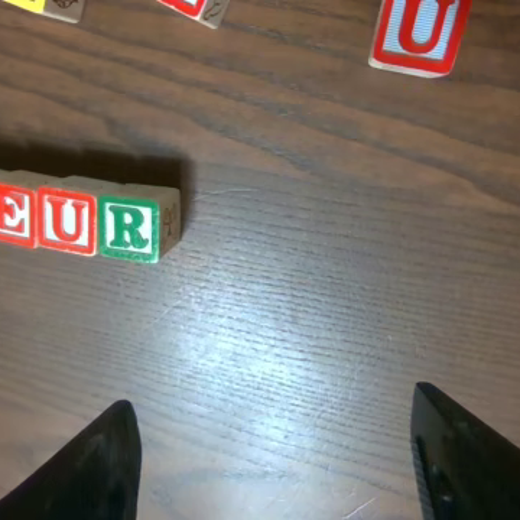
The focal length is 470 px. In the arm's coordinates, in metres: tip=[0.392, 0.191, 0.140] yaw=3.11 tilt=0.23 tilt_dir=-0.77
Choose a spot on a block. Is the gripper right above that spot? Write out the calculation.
Block: pixel (419, 23)
Spot straight below the gripper: (310, 248)
Gap right in the picture ≈ 0.039 m
Gap up in the picture ≈ 0.095 m
Picture right, in the arm's axes = (cos(yaw), sin(yaw)) = (cos(3.11), sin(3.11)) = (-1.000, 0.032)
Picture up, in the arm's axes = (-sin(yaw), cos(yaw)) = (-0.032, -1.000)
Move = gap right × picture right + gap up × picture up = 0.039 × (-1.000, 0.032) + 0.095 × (-0.032, -1.000) = (-0.042, -0.094) m
Goal = tip + move = (0.392, 0.191) + (-0.042, -0.094) = (0.350, 0.097) m
Length of the move = √((-0.042)² + (-0.094)²) = 0.103 m
Lined up (within 0.02 m)? 0.103 ≥ 0.02, so no
